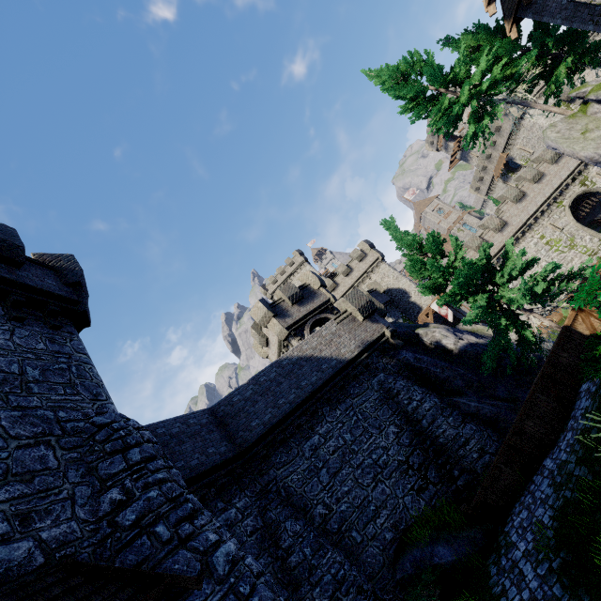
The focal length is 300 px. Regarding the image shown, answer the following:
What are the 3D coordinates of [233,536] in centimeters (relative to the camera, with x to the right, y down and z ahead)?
(-232, 817, 1039)

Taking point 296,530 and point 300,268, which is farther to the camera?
point 300,268

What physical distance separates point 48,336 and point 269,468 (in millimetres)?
9662

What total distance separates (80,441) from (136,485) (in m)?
1.70

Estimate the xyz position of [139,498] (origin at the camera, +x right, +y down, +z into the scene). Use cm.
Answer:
(-346, 424, 645)

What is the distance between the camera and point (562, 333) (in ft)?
38.5

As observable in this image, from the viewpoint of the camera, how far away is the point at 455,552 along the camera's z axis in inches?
405

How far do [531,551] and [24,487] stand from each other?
11.6 meters

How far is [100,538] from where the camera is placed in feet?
18.6

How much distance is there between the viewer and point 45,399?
715 cm

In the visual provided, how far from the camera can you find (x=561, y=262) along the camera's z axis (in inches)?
1207

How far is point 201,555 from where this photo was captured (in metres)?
6.01

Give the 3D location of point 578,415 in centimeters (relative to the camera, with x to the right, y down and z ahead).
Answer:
(872, 360, 941)

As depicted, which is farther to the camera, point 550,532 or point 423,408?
point 423,408

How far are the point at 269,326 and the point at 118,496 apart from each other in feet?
54.8

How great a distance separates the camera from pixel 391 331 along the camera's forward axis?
17.6 meters

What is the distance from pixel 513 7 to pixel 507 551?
81.0ft

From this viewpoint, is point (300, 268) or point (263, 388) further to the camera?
point (300, 268)

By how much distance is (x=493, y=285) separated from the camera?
45.9 ft

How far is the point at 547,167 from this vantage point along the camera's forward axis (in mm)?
33531

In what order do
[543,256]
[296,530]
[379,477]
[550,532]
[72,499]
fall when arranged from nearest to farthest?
[72,499] → [550,532] → [296,530] → [379,477] → [543,256]

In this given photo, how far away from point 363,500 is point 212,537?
8.44 metres

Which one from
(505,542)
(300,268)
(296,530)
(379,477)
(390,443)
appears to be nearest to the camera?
(505,542)
